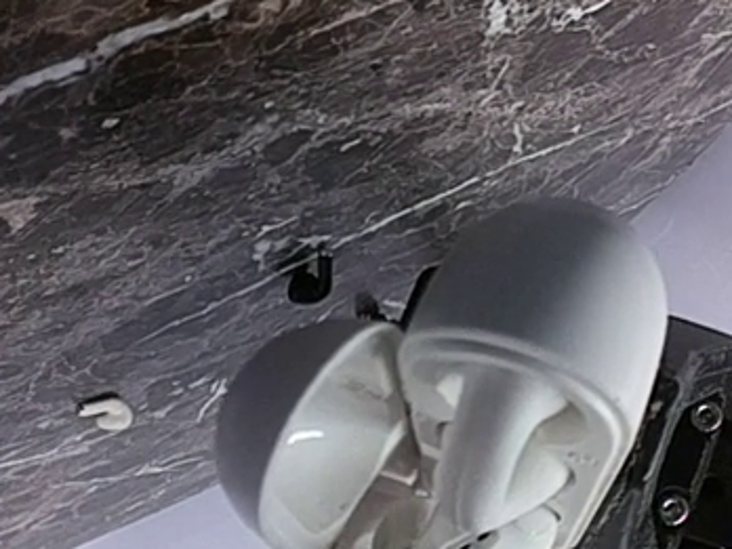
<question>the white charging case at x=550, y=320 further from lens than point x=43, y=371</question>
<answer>No</answer>
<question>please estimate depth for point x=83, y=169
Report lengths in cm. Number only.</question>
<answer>17.3</answer>
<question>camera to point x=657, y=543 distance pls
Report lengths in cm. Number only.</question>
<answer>13.1</answer>
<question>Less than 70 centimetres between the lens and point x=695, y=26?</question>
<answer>Yes</answer>
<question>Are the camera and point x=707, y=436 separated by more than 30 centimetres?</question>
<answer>No</answer>
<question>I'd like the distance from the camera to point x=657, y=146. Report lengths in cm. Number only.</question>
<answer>48.7</answer>
